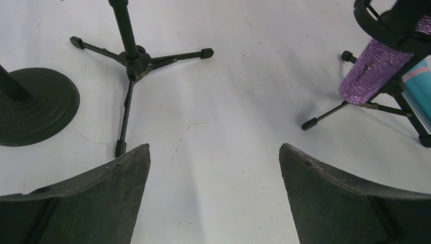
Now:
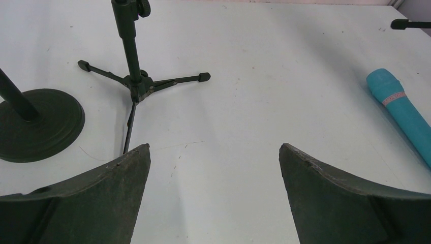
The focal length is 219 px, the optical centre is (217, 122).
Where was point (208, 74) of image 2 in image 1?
[211, 50]
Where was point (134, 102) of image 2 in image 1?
[132, 81]
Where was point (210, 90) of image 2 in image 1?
[213, 67]
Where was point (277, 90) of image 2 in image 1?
[286, 67]
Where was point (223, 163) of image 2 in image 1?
[228, 145]
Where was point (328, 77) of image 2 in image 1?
[341, 51]
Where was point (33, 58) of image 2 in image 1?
[21, 35]
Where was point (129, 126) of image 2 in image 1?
[127, 107]
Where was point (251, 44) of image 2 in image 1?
[257, 17]
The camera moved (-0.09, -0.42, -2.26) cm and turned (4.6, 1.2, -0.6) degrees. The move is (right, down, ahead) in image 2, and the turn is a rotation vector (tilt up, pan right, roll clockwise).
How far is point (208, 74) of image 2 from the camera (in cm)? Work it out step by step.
Same point in image 1: (211, 50)
Lens distortion: small
Without the rotation = (211, 50) rotated by (-4.6, -1.2, 0.6) degrees = (207, 69)
Parallax in y = 69 − 74 = -5 px, too small to triangulate
Depth by eye ≈ 38.2 cm
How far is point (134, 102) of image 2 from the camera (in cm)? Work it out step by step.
Same point in image 1: (132, 81)
Lens distortion: small
Without the rotation = (132, 81) rotated by (-4.6, -1.2, 0.6) degrees = (128, 98)
Parallax in x = 128 − 134 = -6 px, too small to triangulate
Depth by eye ≈ 31.0 cm
